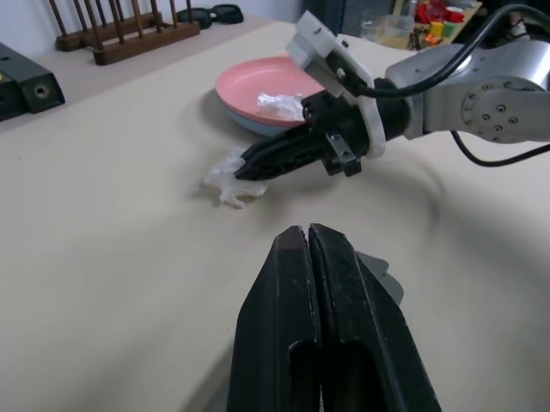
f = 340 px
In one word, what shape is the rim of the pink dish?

Round

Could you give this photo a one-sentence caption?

A robot arm's black gripper reaches a crumpled white wad on a pale table.

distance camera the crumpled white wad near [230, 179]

about 28.6 centimeters

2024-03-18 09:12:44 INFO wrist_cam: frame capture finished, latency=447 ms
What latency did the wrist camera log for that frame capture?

447 ms

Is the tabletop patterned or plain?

Plain

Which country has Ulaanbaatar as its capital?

Mongolia

